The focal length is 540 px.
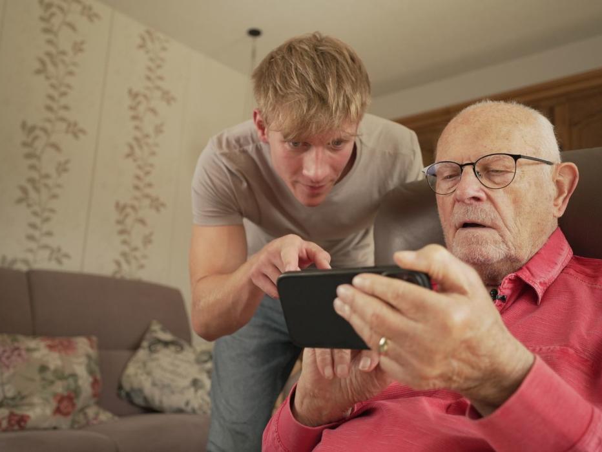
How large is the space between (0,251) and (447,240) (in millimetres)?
2512

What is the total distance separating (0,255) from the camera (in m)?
2.80

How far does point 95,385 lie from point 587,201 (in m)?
2.18

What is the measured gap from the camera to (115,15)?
11.4 ft

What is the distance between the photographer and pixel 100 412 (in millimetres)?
2420

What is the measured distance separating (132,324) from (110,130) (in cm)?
125

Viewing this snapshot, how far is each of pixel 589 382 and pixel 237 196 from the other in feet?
3.25

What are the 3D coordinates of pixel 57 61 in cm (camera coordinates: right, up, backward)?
(-143, 96, -311)

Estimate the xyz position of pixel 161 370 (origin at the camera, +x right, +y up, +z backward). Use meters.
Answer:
(-0.71, -0.73, -2.70)

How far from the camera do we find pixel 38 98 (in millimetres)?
2998

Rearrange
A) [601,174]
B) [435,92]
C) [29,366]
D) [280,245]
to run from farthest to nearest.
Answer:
[435,92] > [29,366] > [601,174] > [280,245]

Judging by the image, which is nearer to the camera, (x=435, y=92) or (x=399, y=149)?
(x=399, y=149)

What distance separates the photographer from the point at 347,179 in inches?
59.5

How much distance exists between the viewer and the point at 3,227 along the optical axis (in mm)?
2822

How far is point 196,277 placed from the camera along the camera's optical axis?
1.43 m

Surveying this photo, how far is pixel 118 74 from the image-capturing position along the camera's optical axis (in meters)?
3.43

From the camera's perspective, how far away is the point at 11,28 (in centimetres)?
293

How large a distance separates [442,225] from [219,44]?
3085 mm

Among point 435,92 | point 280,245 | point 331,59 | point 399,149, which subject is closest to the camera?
point 280,245

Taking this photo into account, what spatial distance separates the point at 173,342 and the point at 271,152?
1831 mm

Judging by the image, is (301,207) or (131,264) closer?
(301,207)

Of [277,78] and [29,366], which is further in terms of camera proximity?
[29,366]

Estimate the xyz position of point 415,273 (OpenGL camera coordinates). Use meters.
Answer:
(0.11, -0.05, -0.53)
